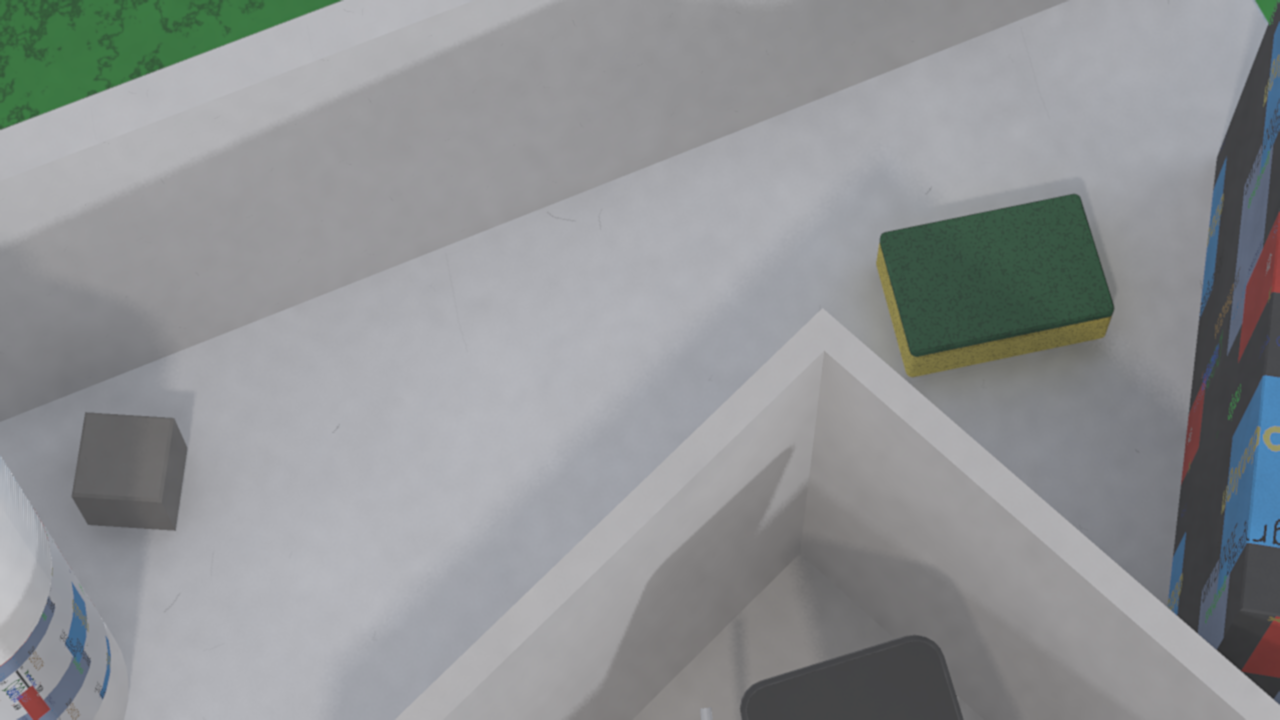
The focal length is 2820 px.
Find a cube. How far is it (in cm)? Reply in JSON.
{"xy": [130, 471], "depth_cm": 116.4}
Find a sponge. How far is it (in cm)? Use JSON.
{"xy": [994, 285], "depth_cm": 120.0}
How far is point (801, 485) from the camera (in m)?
1.099
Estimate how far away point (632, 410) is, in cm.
121.2
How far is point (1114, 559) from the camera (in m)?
1.183
